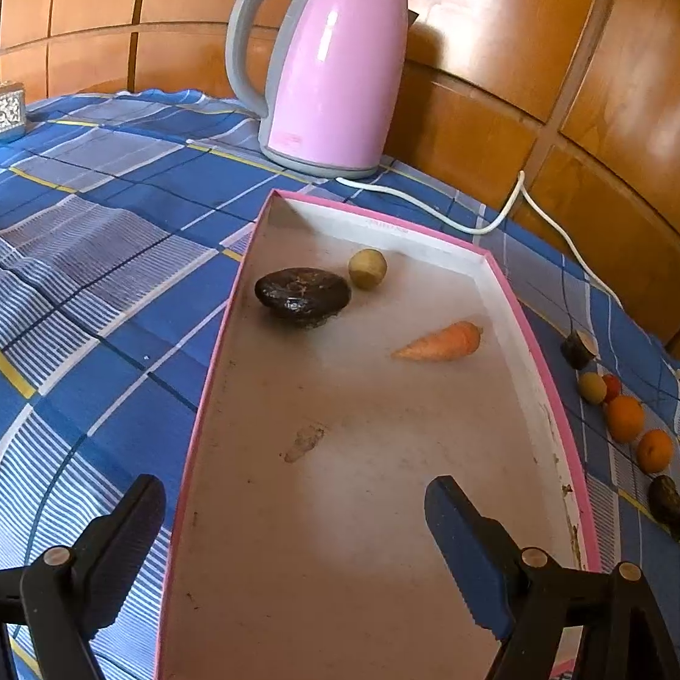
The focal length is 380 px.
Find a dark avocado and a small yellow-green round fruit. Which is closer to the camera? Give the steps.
Dark avocado: at (302, 294), depth: about 18.7 cm
Small yellow-green round fruit: at (368, 268), depth: about 23.4 cm
Depths: 18.7 < 23.4
Closer to the camera: dark avocado
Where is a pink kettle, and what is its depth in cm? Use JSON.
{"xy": [328, 66], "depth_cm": 27.3}
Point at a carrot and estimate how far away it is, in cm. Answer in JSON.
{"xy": [441, 341], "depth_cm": 21.2}
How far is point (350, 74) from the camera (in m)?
0.278
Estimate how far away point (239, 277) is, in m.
0.184
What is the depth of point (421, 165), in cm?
47.5
